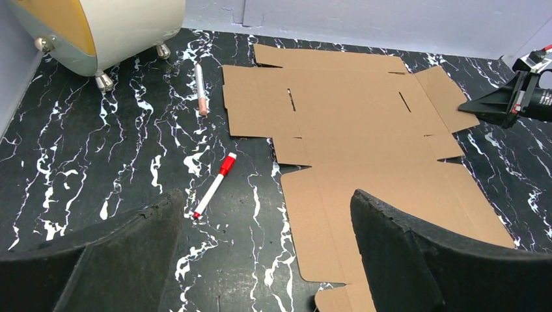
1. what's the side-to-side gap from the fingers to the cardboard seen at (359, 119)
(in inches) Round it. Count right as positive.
7
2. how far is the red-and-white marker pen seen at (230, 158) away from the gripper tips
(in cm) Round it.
28
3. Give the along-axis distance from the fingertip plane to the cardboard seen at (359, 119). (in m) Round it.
0.32
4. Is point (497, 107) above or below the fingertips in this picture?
above
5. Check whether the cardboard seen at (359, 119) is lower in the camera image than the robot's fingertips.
no
